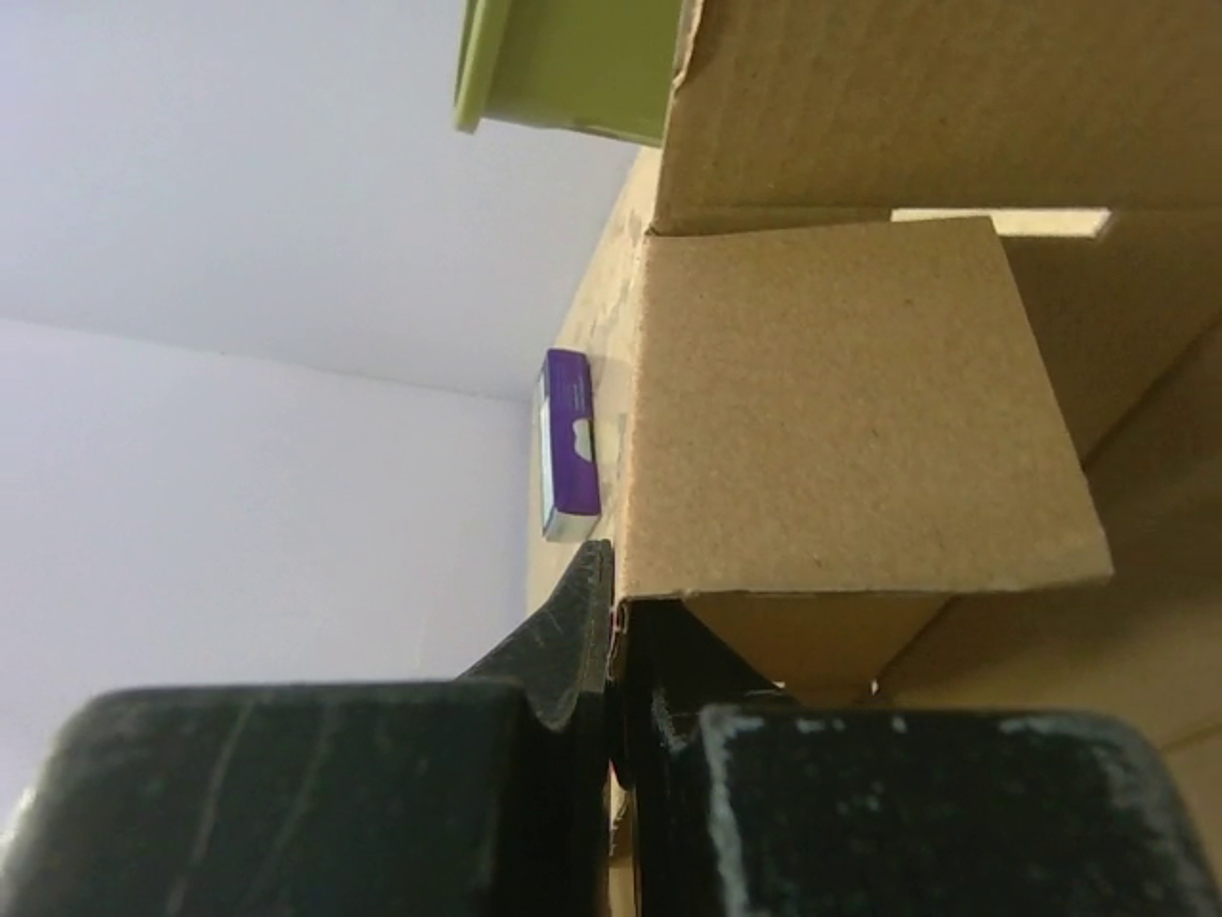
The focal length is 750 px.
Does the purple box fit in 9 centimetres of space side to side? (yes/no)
yes

